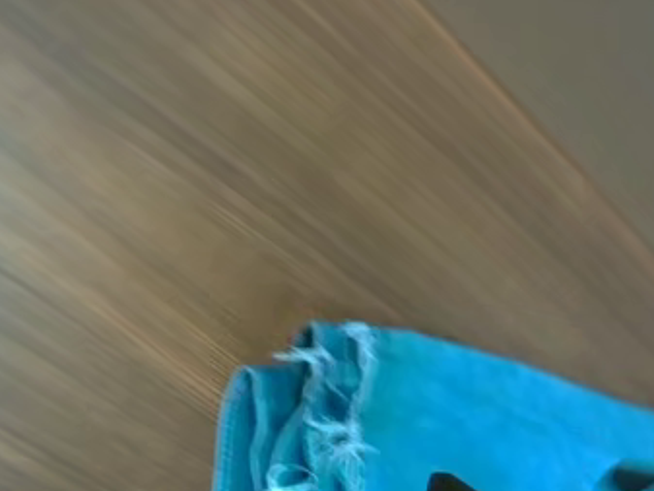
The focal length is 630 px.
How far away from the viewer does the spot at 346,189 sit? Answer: 0.459 m
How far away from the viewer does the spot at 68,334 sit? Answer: 0.325 m
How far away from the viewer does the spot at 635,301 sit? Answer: 0.624 m
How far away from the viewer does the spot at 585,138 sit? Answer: 0.594 m
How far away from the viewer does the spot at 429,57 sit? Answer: 0.536 m
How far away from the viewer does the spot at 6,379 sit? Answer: 0.302 m
